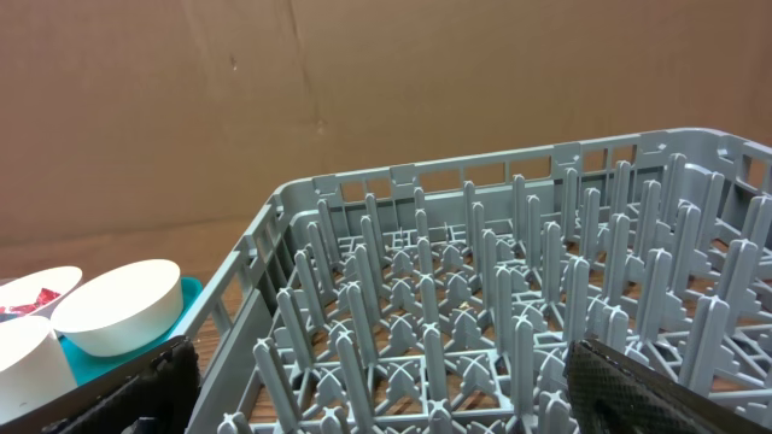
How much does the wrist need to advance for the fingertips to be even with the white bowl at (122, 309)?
About 23.3 cm, forward only.

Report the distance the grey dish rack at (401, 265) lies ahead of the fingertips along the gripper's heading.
29.3 cm more.

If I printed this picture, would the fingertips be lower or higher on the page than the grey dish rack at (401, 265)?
In the picture, the fingertips appear lower than the grey dish rack at (401, 265).

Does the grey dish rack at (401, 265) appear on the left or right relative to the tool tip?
From what I can see, right.

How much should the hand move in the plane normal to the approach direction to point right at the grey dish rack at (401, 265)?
Move the gripper 1.8 cm right and 15.6 cm down.

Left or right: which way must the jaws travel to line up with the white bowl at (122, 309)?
The answer is left.

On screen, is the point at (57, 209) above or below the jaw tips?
In the camera image, the point at (57, 209) is above the jaw tips.

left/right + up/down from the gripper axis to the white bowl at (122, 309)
The alignment correction needed for the white bowl at (122, 309) in the gripper frame is 25.6 cm left and 17.0 cm down.

